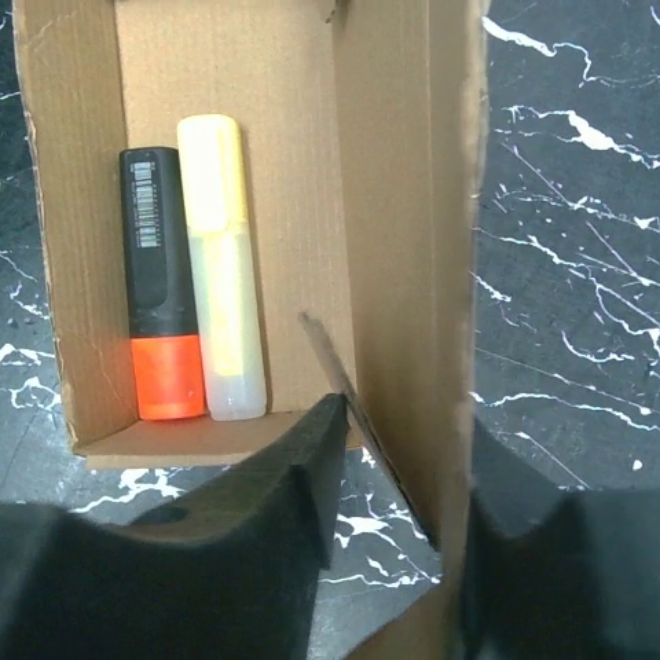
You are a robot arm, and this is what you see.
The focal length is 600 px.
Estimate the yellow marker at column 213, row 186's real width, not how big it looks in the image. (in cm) 2.3 cm
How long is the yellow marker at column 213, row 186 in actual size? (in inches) 4.5 in
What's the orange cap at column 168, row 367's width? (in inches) 1.0 in
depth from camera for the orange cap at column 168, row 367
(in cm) 22.6 cm
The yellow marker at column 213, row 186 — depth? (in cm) 22.4 cm
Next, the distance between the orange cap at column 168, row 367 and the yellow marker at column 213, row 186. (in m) 0.071 m
